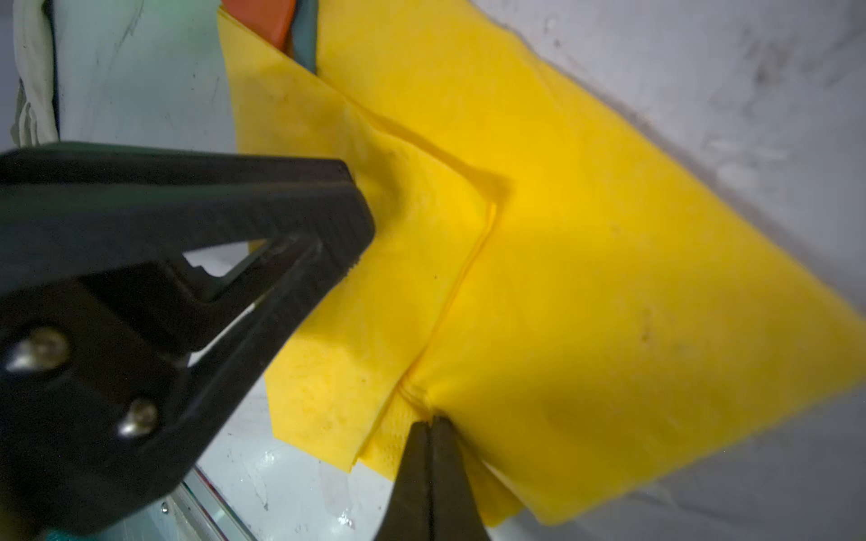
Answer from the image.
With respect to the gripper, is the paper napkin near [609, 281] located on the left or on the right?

Right.

